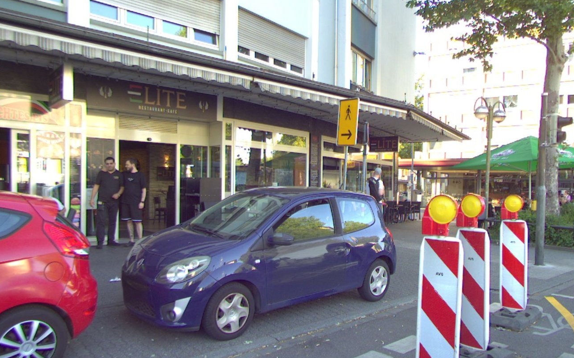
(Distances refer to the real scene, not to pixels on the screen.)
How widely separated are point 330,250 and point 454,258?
191 inches

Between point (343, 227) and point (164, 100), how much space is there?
6236mm

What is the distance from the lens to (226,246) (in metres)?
4.39

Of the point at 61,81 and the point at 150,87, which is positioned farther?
the point at 150,87

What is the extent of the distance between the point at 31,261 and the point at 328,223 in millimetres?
3361

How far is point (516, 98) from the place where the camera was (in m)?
31.8

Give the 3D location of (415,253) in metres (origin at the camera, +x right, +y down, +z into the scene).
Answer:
(2.80, 1.57, 9.47)

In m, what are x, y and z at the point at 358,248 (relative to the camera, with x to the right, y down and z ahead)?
(0.92, 0.86, 5.62)

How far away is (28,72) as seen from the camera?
27.8 feet

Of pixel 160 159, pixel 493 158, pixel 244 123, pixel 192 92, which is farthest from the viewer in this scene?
pixel 160 159

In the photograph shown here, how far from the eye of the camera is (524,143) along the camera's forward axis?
15.0m

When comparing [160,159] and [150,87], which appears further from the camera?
[160,159]

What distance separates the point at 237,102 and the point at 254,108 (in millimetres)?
642

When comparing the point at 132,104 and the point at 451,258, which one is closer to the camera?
the point at 451,258

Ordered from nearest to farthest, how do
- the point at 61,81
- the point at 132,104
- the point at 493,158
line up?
the point at 61,81 < the point at 132,104 < the point at 493,158

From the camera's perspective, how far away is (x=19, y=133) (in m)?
8.42

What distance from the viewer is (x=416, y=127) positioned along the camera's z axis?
17.2 meters

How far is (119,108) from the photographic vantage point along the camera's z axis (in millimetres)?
10166

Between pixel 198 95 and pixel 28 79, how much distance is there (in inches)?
136

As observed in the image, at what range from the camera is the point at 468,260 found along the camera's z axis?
9.03 m

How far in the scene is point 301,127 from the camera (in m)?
13.4

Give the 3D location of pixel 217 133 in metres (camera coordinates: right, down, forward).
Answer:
(-1.73, -1.11, 11.24)

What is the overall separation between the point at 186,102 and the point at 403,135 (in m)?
11.5
